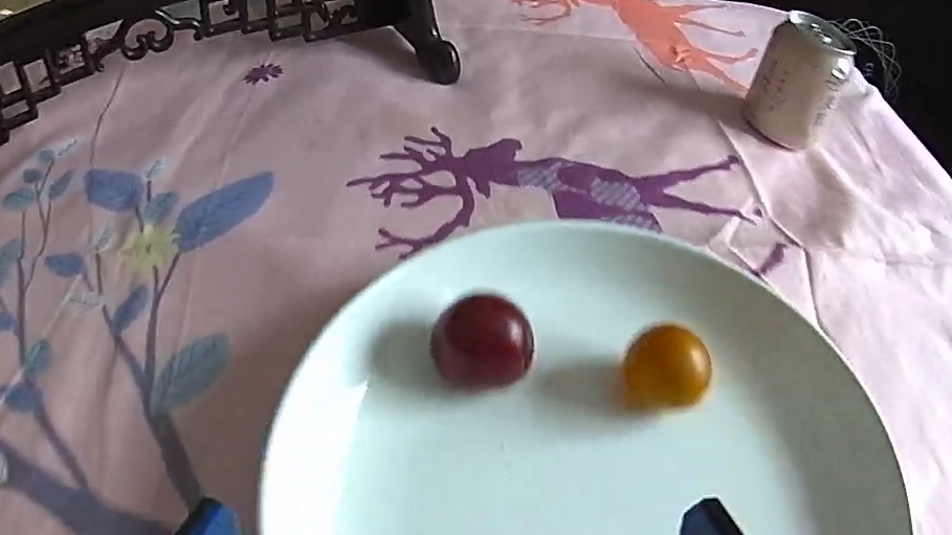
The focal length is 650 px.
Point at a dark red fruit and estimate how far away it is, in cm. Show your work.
Pixel: (483, 339)
Endpoints: (432, 341), (533, 341)
Size in the image = 533 - 432 = 101 px
Physical size: about 3.9 cm
Distance = focal length * physical size / size in the image = 650 * 3.9 / 101 = 25.1 cm
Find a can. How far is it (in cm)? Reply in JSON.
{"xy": [802, 74], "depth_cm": 36.5}
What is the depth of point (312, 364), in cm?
22.9
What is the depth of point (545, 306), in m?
0.28
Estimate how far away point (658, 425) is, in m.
0.26
